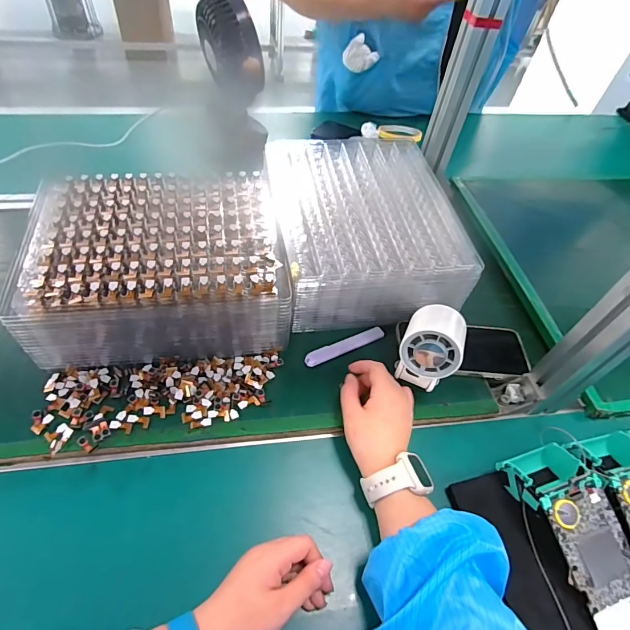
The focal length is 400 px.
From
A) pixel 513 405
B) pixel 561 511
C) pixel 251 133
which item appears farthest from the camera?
pixel 251 133

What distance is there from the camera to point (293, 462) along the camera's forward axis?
0.45 meters

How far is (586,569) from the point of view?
1.151 feet

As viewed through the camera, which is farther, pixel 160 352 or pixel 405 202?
pixel 405 202

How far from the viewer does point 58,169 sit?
2.502ft

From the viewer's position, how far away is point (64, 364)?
0.44 m

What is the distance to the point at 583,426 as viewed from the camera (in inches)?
19.19

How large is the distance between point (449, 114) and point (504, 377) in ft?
1.41

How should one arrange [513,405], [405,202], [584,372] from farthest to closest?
[405,202], [513,405], [584,372]

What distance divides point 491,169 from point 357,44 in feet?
2.45

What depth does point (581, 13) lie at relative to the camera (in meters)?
1.82

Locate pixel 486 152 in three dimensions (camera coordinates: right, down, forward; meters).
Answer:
(0.559, -0.525, 1.421)

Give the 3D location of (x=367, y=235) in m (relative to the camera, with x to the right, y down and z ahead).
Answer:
(0.063, -0.094, 0.512)

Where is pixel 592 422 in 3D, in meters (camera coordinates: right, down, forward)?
(0.333, 0.133, 0.492)

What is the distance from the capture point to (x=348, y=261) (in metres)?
0.49

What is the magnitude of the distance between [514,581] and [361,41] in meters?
0.95

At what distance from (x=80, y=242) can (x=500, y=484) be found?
51.6 centimetres

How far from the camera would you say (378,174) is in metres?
0.61

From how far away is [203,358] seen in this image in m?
0.46

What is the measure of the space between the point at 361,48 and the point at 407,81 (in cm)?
12.0

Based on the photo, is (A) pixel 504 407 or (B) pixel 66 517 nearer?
(B) pixel 66 517

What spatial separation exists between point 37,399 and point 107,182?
276mm
